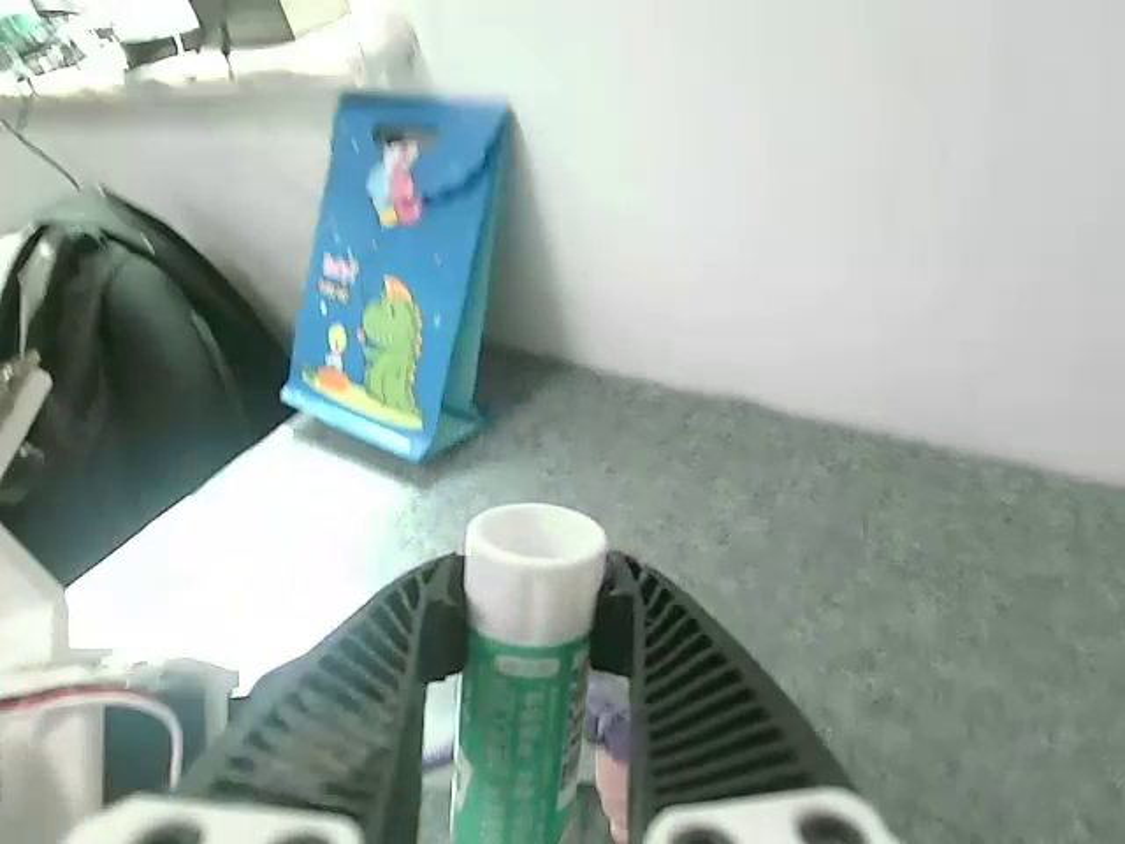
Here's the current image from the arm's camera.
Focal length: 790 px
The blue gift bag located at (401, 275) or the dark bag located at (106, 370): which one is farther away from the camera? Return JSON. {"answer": "dark bag"}
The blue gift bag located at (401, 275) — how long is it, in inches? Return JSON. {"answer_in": 11.0}
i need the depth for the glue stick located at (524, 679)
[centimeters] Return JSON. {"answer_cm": 11.9}
